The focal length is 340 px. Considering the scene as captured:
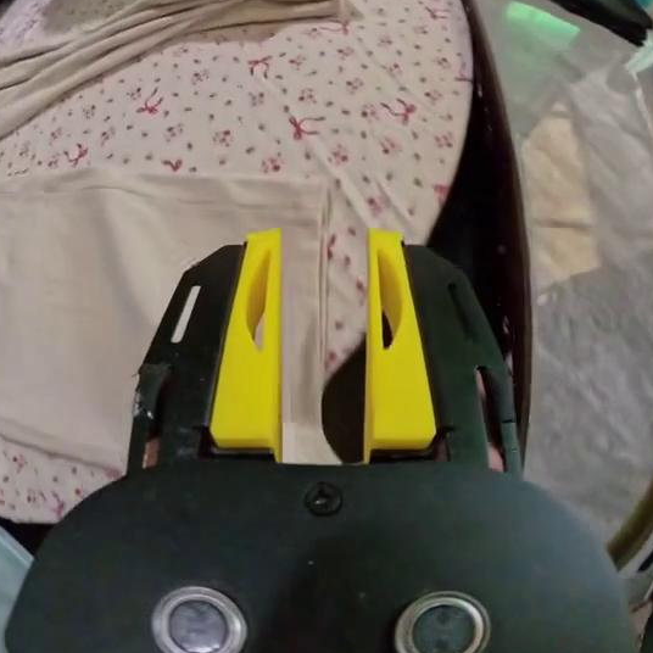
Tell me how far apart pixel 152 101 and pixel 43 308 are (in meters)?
0.19

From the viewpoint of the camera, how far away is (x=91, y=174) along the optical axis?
8.51 inches

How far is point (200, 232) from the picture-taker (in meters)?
0.21

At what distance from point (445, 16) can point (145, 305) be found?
1.252ft

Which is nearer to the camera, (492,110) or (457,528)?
(457,528)

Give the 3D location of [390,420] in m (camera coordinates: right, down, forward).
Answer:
(0.013, 0.019, 0.069)

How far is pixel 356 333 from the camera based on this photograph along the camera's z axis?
0.22 metres

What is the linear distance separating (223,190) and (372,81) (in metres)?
0.15

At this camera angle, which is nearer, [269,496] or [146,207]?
[269,496]

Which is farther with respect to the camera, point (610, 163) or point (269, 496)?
point (610, 163)

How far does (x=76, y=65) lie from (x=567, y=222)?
45.4 cm

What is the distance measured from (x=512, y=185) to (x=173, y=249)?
0.798 feet

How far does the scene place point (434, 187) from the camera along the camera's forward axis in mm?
223

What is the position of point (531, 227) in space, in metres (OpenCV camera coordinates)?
(0.140, -0.060, 0.200)

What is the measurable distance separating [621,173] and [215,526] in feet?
1.12

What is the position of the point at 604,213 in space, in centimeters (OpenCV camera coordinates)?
(21.6, -7.2, 20.1)

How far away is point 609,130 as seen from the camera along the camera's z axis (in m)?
0.21

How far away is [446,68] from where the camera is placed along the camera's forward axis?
22.9cm

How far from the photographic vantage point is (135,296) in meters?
0.21

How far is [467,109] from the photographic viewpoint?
22.7 centimetres

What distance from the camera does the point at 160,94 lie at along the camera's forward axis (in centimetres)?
22.2
